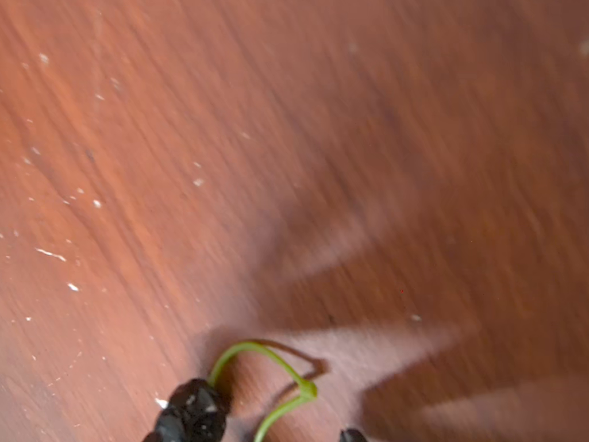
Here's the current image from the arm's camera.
Q: Work out how far the spot at (40, 291) is from the camera's viewpoint. Use millimetres. Number only.
A: 161
Q: Depth order question: does the spot at (110, 364) come after the spot at (195, 380) going away from the camera? (yes/no)
A: Yes
Q: How far is the spot at (195, 380) located from the spot at (103, 282), in millimetres? Number only.
A: 49
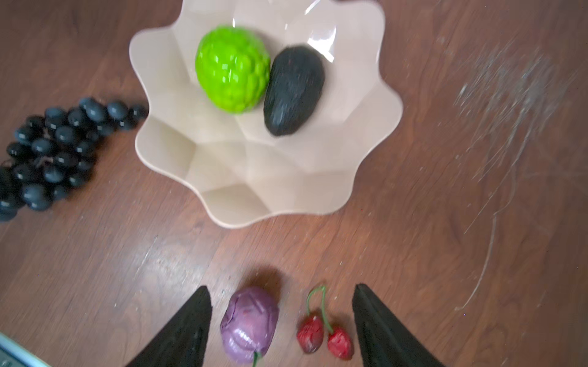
Q: Work out how far the spot at (510, 203) is from the camera's viewpoint. Use millimetres. Number only.
A: 247
Q: Depth order question: does the spot at (470, 197) come after the spot at (173, 157) going away from the camera? (yes/no)
A: Yes
Q: How far is the spot at (247, 314) located from the spot at (279, 262), in millimetres? Number only.
A: 63
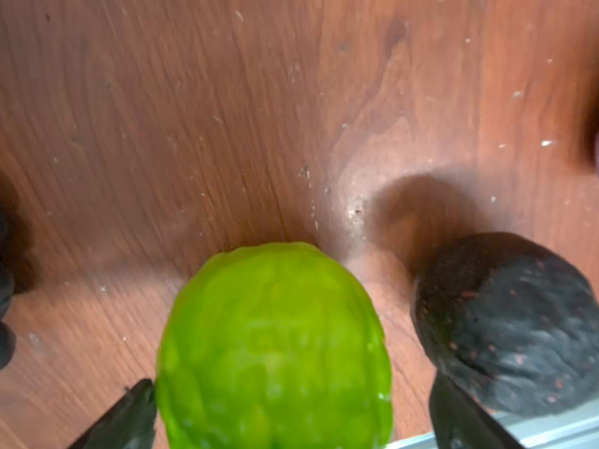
Q: Work out how far the spot at (585, 98) is from the camera's viewpoint. Use millimetres. Number only.
A: 124
Q: Depth order question: does the spot at (216, 99) come after the spot at (41, 326) going away from the camera? (yes/no)
A: No
Q: How far is the spot at (577, 74) located from the spot at (496, 427), in millimetres? Number only.
A: 126
